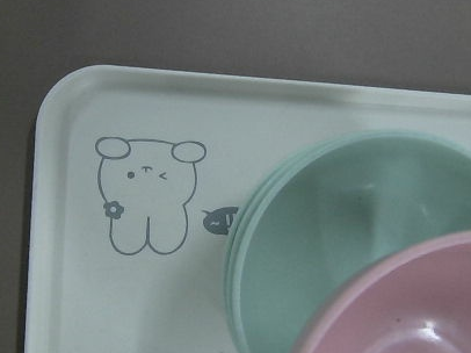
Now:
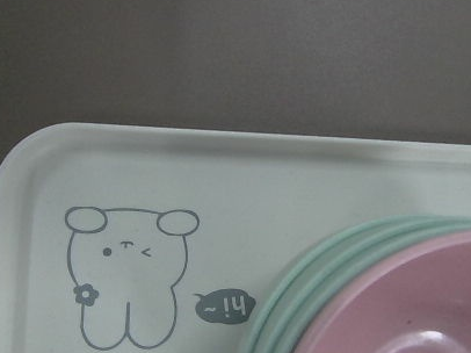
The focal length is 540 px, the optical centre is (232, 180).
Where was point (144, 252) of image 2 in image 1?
[161, 176]
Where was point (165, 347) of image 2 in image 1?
[178, 254]
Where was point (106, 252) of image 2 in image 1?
[129, 175]
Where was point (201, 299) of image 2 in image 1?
[207, 214]
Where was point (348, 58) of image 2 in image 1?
[329, 17]
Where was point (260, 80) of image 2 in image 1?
[256, 34]
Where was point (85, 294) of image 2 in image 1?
[113, 209]
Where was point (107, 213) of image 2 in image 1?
[130, 142]
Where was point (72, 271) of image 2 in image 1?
[102, 190]
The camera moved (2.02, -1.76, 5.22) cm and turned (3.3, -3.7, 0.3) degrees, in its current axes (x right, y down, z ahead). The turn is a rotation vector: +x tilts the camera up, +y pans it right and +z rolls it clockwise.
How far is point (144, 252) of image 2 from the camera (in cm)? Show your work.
Same point in image 1: (161, 176)
Lens distortion: small
Corrected for the turn = (161, 176) rotated by (-3.3, 3.7, -0.3) degrees = (196, 207)
Shift in x = 196 - 144 = 52 px
Pixels from centre = 196 - 232 = -36 px
Depth = (focal length × move right - pixels from centre × move ahead) / shift = (540 × 2.02 - (-36) × 5.22) / 52 = (1090.8 - (-187.92)) / 52 = 1278.72 / 52 = 24.6 cm
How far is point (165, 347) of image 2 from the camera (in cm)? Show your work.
Same point in image 1: (178, 254)
Lens distortion: small
Corrected for the turn = (178, 254) rotated by (-3.3, 3.7, -0.3) degrees = (213, 286)
Shift in y = 286 - 347 = -61 px
Pixels from centre = 286 - 180 = 106 px
Depth = (focal length × move down - pixels from centre × move ahead) / shift = (540 × (-1.76) - 106 × 5.22) / (-61) = (-950.4 - 553.32) / (-61) = -1503.72 / (-61) = 24.7 cm
